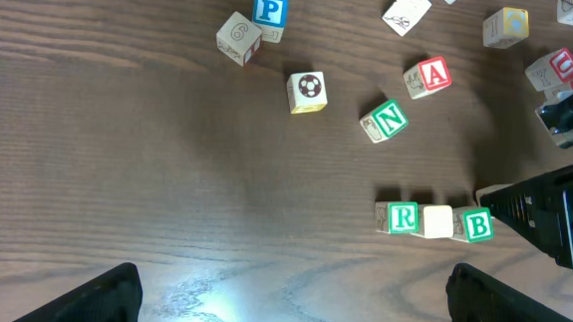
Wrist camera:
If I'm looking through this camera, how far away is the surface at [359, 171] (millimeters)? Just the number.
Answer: 328
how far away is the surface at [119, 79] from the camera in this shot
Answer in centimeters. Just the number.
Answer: 30.1
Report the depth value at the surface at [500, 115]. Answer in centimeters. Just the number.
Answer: 36.0
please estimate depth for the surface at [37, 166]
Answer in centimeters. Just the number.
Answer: 28.3
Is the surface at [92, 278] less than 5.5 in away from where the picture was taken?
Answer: no
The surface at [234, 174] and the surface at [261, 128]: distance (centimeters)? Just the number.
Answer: 5.2
